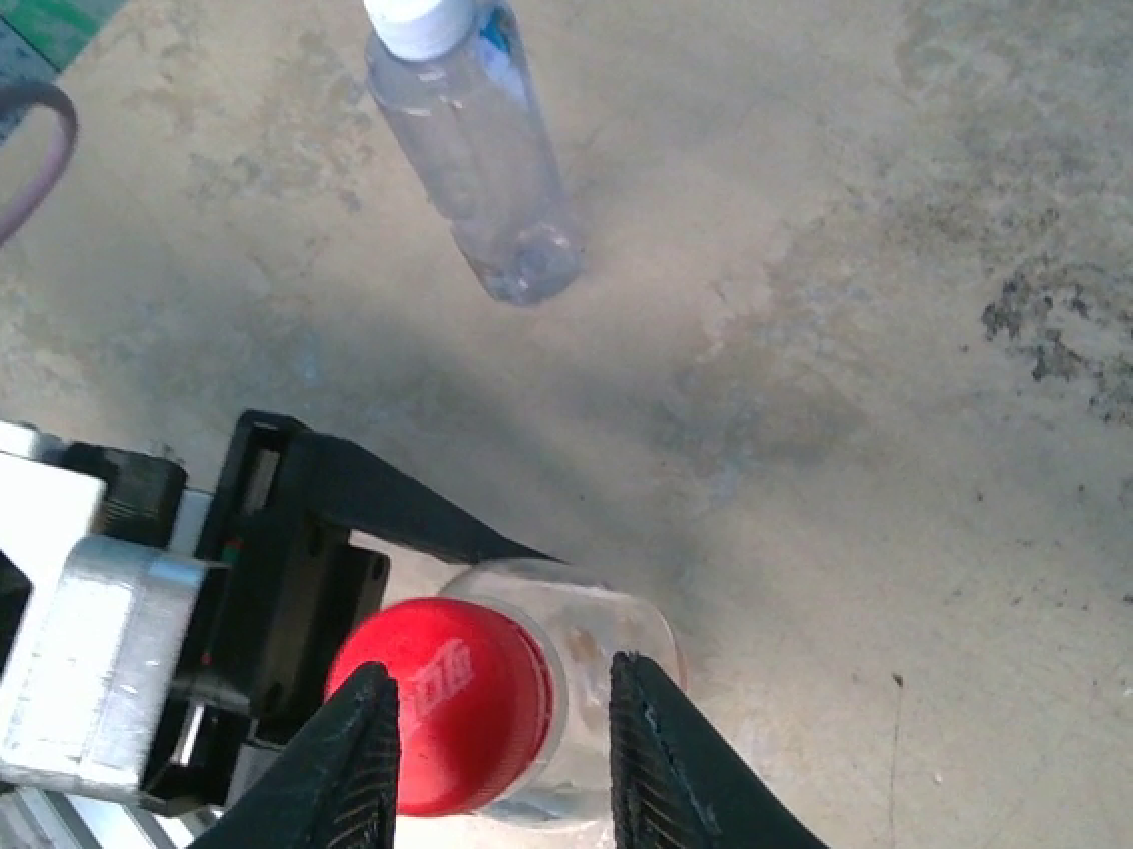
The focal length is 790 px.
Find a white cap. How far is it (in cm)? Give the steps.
Position in the image: (419, 1)
Opposite edges: (367, 9), (475, 9)
Apparent size = 475 - 367 = 108 px
True size: about 3.4 cm
Depth = focal length * true size / apparent size = 790 * 3.4 / 108 = 24.9 cm
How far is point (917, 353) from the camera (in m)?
0.342
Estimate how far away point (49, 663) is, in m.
0.130
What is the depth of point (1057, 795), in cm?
28.4
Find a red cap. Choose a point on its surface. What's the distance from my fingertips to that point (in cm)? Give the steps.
Where the fingertips would meet: pixel (504, 699), depth: about 9.6 cm
Red cap: pixel (477, 697), depth: about 10.8 cm
Forward = object depth - fingertip depth = 10.8 - 9.6 = 1.2 cm
Right of the fingertips: about -0.4 cm
Down from the fingertips: about 0.4 cm
Straight-line distance = sqrt(forward^2 + right^2 + down^2) = sqrt(1.2^2 + (-0.4)^2 + 0.4^2) = 1.3 cm
